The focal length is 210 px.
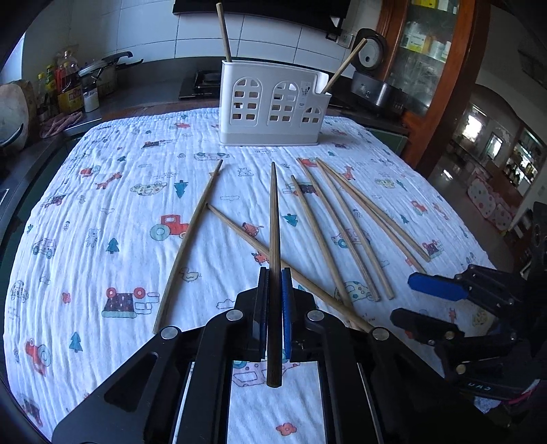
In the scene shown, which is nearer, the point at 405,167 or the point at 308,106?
the point at 308,106

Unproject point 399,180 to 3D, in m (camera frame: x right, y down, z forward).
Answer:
(0.246, -0.080, 0.365)

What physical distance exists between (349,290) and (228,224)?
0.137 metres

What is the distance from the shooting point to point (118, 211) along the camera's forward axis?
0.196 meters

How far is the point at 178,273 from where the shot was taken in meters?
0.165

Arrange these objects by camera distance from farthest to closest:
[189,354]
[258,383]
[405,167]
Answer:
1. [405,167]
2. [258,383]
3. [189,354]

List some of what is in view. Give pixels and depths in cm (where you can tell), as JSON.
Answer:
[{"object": "printed tablecloth", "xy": [103, 212], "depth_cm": 18.9}, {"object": "white utensil caddy", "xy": [274, 109], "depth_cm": 30.9}, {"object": "dark wooden chopstick", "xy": [274, 246]}]

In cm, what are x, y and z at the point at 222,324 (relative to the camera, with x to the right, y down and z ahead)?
(-2.1, 4.0, 7.3)

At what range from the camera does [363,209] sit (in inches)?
10.77

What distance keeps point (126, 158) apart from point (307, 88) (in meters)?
0.320

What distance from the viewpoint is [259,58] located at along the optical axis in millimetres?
894

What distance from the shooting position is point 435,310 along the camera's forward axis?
17.5 cm

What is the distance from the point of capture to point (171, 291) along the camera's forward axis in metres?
0.152

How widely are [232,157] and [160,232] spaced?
16.8cm

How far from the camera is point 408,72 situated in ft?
2.778

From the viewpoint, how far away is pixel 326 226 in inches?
9.30

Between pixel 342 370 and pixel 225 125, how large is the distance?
1.126ft

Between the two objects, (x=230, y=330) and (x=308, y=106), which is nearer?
(x=230, y=330)
